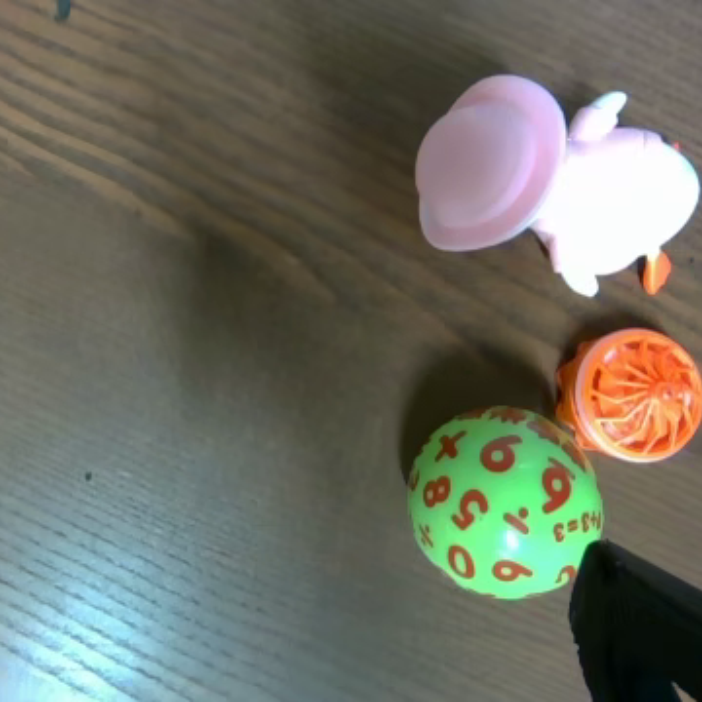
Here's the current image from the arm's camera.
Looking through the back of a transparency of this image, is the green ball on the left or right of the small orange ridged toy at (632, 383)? right
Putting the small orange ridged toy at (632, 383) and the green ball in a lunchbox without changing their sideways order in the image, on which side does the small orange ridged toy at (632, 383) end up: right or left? right
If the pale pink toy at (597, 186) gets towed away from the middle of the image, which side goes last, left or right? left
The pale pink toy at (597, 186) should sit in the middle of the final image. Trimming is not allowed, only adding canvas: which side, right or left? right
